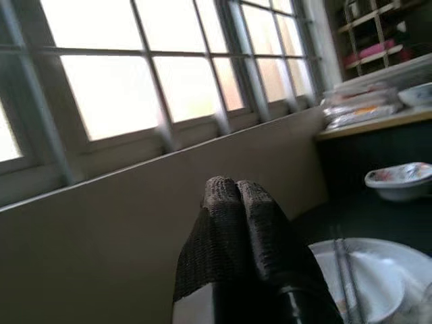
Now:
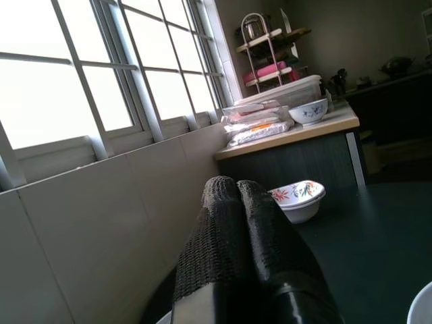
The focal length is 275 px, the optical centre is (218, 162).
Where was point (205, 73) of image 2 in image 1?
[305, 58]
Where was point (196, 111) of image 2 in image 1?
[297, 94]
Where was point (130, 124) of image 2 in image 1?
[243, 106]
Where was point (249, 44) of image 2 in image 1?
[352, 23]
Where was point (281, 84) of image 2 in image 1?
[386, 64]
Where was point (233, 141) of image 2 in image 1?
[333, 123]
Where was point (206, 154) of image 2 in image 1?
[305, 135]
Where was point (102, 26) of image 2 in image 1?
[222, 22]
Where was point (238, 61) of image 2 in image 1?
[339, 42]
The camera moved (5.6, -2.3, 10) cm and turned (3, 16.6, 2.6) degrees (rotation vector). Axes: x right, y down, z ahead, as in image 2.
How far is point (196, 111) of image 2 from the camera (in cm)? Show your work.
In image 1: (297, 94)
Lens distortion: small
Corrected for the turn = (297, 94) rotated by (-3, -16.6, -2.6) degrees = (212, 110)
Shift in x = 212 - 196 = 16 px
Pixels from centre = 212 - 218 = -6 px
Depth = (focal length * move right - pixels from centre * move ahead) / shift = (275 * 5.6 - (-6) * 10) / 16 = (1540 - (-60)) / 16 = 1600 / 16 = 100.0 cm
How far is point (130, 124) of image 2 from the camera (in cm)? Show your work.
In image 1: (243, 106)
Lens distortion: small
Corrected for the turn = (243, 106) rotated by (-3, -16.6, -2.6) degrees = (160, 121)
Shift in x = 160 - 130 = 30 px
Pixels from centre = 160 - 218 = -58 px
Depth = (focal length * move right - pixels from centre * move ahead) / shift = (275 * 5.6 - (-58) * 10) / 30 = (1540 - (-580)) / 30 = 2120 / 30 = 70.7 cm
